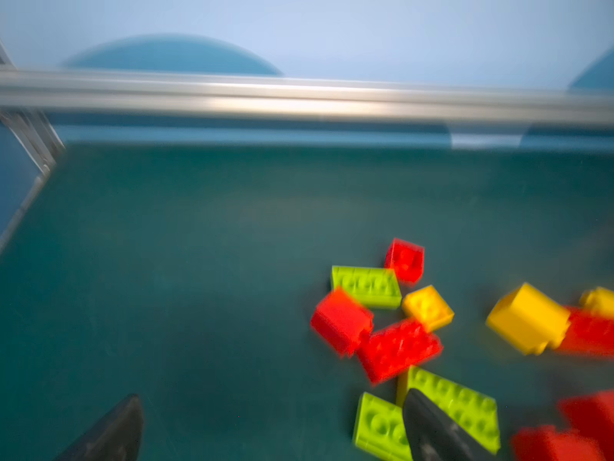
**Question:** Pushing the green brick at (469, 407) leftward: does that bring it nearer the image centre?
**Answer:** Yes

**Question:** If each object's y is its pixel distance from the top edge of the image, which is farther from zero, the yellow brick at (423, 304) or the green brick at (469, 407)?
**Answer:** The green brick

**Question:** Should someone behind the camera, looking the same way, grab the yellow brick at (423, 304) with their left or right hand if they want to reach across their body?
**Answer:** Left

